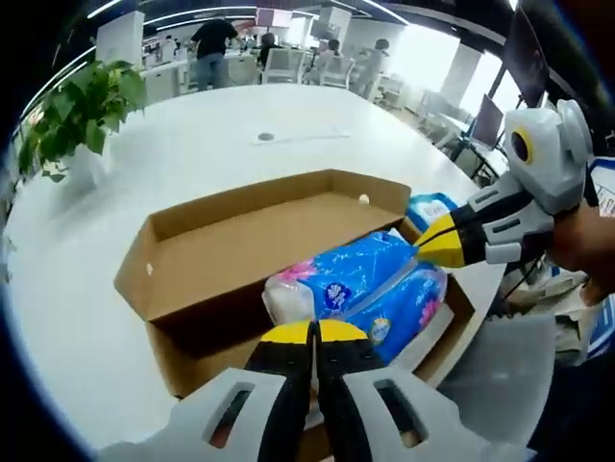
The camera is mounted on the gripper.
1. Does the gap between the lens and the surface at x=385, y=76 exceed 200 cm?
Yes
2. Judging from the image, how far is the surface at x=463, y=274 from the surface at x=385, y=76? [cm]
Roughly 460.0 cm in a straight line.
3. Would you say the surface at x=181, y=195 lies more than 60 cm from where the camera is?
No
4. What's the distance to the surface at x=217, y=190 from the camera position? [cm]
The surface at x=217, y=190 sits about 31.9 cm away.
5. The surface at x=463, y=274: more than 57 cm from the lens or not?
No
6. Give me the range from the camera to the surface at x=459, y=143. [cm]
Depth: 73.0 cm.
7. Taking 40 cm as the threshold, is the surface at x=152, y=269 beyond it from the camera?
No
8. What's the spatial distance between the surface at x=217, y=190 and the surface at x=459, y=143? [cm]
My estimate is 101.8 cm.
